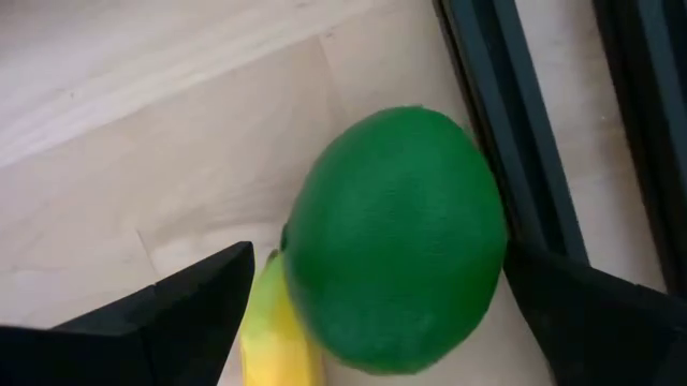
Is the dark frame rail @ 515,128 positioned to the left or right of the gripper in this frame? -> right
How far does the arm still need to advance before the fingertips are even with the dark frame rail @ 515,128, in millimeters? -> 25 millimeters
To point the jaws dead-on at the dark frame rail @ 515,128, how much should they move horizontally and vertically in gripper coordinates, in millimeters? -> 49 millimeters to the right and 35 millimeters up
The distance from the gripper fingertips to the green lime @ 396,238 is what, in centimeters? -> 2.2 centimeters
